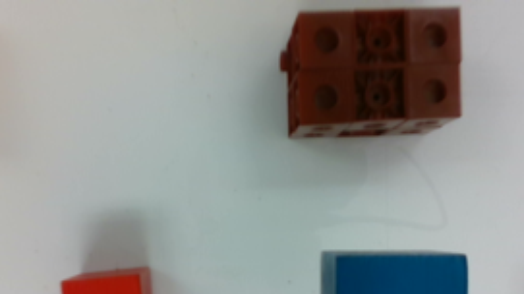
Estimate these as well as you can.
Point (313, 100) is 4 cm above the tabletop.
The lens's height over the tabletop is 25 cm.
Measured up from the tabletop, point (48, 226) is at 0 cm.
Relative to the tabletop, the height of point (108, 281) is 3 cm.
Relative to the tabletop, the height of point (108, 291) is 3 cm.
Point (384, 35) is 3 cm above the tabletop.
